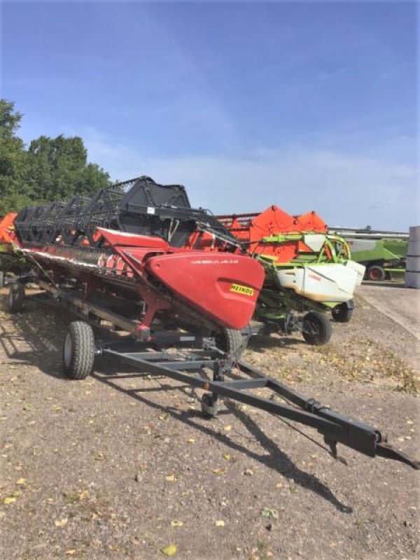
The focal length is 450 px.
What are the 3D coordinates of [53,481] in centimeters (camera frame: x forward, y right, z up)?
(326, -114, -147)

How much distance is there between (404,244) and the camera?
71.6 feet

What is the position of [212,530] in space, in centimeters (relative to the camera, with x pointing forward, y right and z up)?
(280, 2, -157)

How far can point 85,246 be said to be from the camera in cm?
750

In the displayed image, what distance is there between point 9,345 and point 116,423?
12.0 ft

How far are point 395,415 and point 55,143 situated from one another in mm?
47130

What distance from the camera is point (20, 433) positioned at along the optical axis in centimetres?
401

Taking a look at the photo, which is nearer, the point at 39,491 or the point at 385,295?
the point at 39,491

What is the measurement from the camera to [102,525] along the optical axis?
2.80 meters

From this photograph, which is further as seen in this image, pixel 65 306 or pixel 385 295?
pixel 385 295

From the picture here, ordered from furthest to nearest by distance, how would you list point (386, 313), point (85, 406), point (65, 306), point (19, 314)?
1. point (386, 313)
2. point (19, 314)
3. point (65, 306)
4. point (85, 406)

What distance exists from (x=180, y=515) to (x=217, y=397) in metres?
1.48

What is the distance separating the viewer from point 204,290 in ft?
15.8

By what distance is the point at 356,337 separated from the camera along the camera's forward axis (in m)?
9.02

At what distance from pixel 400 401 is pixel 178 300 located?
9.74ft

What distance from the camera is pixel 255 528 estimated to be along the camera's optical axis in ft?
9.33

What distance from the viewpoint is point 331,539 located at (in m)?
2.78

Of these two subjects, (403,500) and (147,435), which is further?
(147,435)

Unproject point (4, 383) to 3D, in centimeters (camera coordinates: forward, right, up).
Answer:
(526, -241, -122)

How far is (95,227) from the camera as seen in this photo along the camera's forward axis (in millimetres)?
7027

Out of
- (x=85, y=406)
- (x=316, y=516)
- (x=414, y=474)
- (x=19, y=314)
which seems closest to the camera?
(x=316, y=516)

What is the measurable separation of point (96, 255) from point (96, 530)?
442cm

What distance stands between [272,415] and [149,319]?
1.68 metres
